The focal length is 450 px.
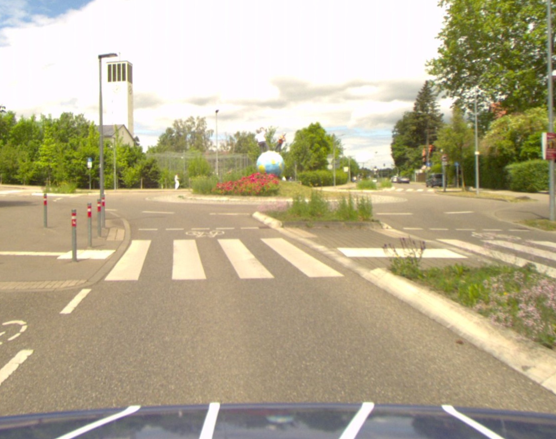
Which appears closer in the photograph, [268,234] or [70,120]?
[268,234]

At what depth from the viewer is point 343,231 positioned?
42.4ft

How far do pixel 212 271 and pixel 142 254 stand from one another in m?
2.26

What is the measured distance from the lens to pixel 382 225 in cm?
1461

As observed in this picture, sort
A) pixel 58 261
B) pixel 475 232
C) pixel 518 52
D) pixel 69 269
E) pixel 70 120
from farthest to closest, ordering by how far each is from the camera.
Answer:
pixel 70 120, pixel 518 52, pixel 475 232, pixel 58 261, pixel 69 269

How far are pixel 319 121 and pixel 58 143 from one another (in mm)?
34977

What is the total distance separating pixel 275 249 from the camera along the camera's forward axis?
393 inches

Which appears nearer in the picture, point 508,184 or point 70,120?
point 508,184

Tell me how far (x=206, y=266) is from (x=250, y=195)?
731 inches

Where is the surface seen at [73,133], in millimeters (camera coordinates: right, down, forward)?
(-26663, -11078, 54852)

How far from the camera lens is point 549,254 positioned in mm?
10274

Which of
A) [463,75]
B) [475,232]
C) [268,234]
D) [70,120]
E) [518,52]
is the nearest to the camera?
[268,234]

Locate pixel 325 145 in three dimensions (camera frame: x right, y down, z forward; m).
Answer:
(6.79, -11.40, 70.55)

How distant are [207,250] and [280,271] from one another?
252 centimetres

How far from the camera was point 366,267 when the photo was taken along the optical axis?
8.15 meters

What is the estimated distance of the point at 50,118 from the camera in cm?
5300

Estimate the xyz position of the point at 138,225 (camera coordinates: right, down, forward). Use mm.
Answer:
(-4480, 190, 13954)

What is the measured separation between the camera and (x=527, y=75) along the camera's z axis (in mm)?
41805

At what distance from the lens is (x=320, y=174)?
59810 mm

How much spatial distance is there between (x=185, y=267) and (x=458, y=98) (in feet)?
174

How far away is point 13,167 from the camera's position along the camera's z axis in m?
44.1

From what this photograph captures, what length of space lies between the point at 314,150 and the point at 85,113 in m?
32.0
